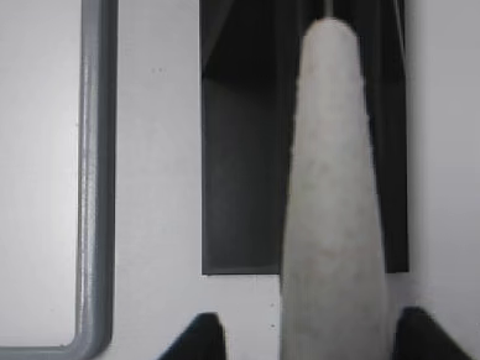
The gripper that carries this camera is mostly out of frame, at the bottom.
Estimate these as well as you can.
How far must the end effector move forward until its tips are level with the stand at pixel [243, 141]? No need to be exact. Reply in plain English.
Along the gripper's pointing direction, the stand at pixel [243, 141] lies ahead of the fingertips by 12 centimetres.
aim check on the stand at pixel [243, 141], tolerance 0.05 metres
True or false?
true
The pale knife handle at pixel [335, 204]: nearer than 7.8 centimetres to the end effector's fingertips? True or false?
true
